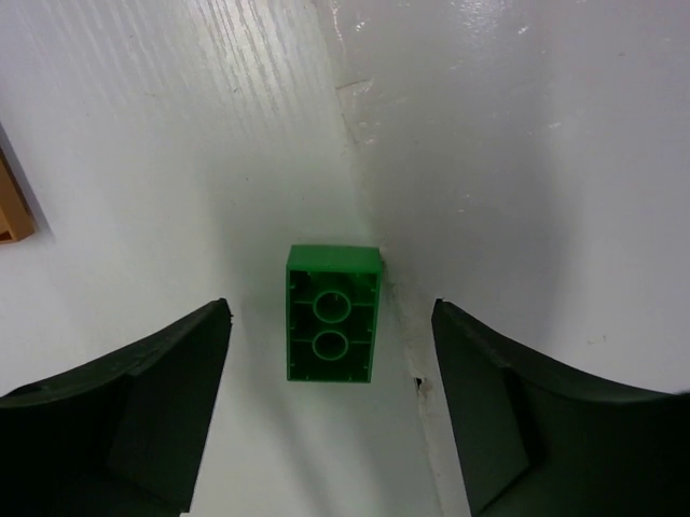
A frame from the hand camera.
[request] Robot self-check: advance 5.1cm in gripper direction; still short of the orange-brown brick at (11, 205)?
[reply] nope
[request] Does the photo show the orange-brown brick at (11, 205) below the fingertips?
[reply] nope
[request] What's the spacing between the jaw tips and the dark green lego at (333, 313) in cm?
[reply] 0.2
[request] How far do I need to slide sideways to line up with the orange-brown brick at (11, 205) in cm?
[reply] left 10.7
